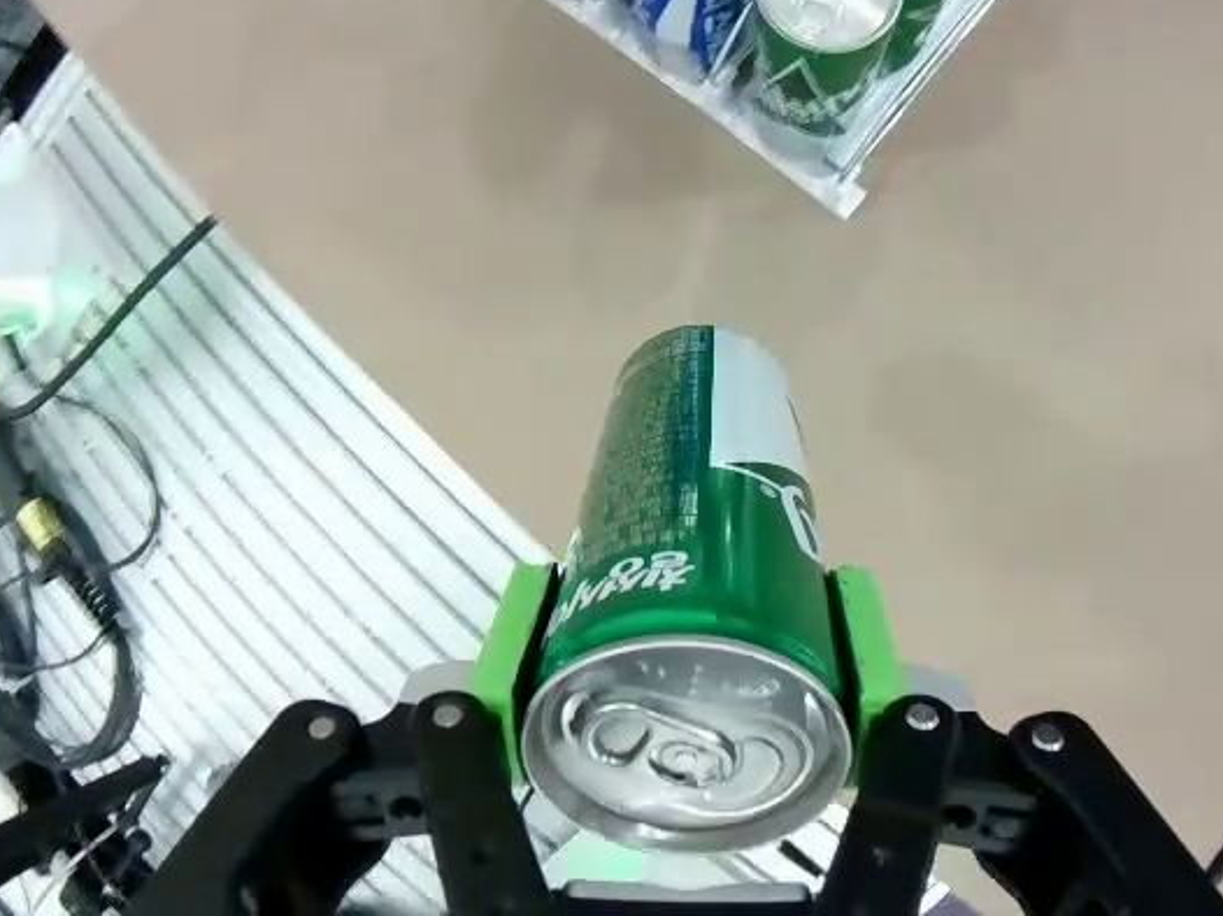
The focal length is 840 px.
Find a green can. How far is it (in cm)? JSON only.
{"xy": [687, 728], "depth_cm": 11.4}
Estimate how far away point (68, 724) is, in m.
0.57
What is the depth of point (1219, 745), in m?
0.38
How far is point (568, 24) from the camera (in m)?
0.42
